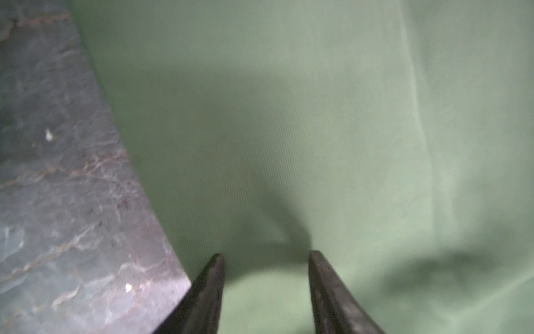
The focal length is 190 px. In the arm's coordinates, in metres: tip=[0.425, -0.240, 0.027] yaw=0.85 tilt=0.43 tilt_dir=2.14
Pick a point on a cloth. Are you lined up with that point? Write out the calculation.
Cloth: at (331, 127)
Going straight down, the gripper lands at: (265, 259)
Offset right in the picture ≈ 0.030 m
Offset up in the picture ≈ 0.065 m
Picture right, in the arm's axes = (cos(yaw), sin(yaw)) = (cos(0.85), sin(0.85)) = (0.660, 0.751)
Picture up, in the arm's axes = (-sin(yaw), cos(yaw)) = (-0.751, 0.660)
Move = offset right · picture right + offset up · picture up = 0.030 · (0.660, 0.751) + 0.065 · (-0.751, 0.660) = (-0.029, 0.065) m
Goal = tip + move = (0.425, -0.240) + (-0.029, 0.065) = (0.396, -0.175) m
Length of the move = √((-0.029)² + 0.065²) = 0.071 m
Lined up (within 0.02 m)? 0.071 ≥ 0.02, so no
